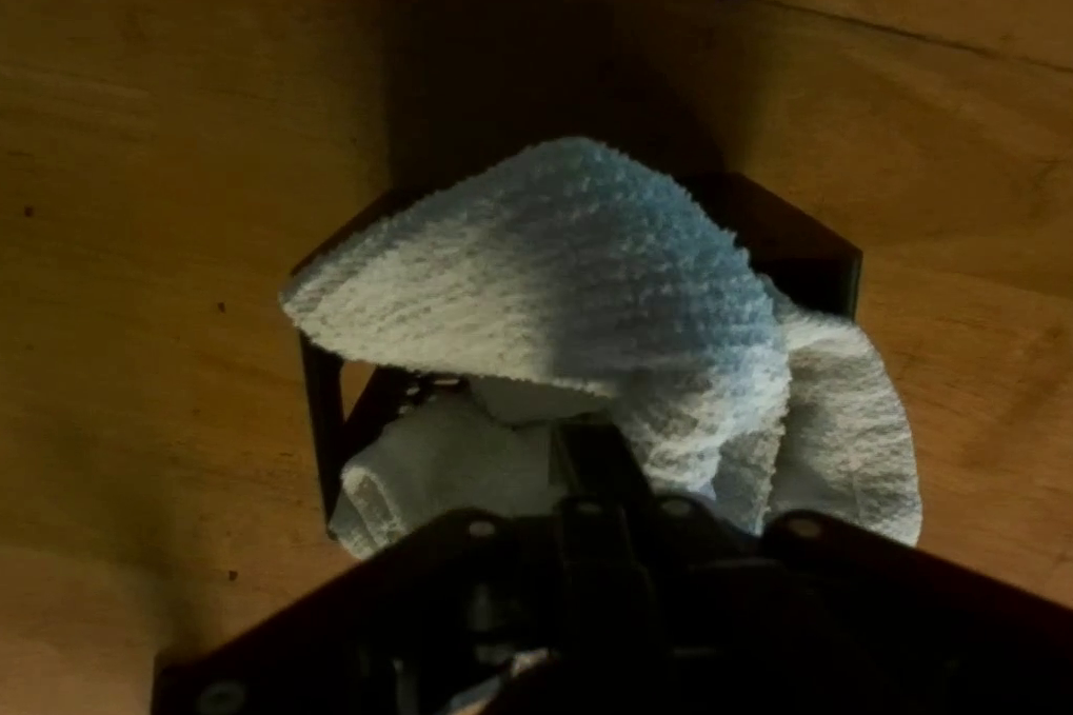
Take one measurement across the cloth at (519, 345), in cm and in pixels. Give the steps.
Real span ~ 11.8 cm
Edges: (329, 350), (864, 337)
Span in the image = sqrt((864 - 329)**2 + (350 - 337)**2) = 535 px
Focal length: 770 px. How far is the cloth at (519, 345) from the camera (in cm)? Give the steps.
Depth = focal length * real span / span in the image = 770 * 11.8 / 535 = 17.0 cm
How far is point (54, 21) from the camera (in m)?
0.304
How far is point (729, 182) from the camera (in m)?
0.274
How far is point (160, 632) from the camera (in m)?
0.421
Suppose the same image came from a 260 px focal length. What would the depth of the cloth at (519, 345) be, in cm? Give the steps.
Depth = focal length * real span / span in the image = 260 * 11.8 / 535 = 5.7 cm
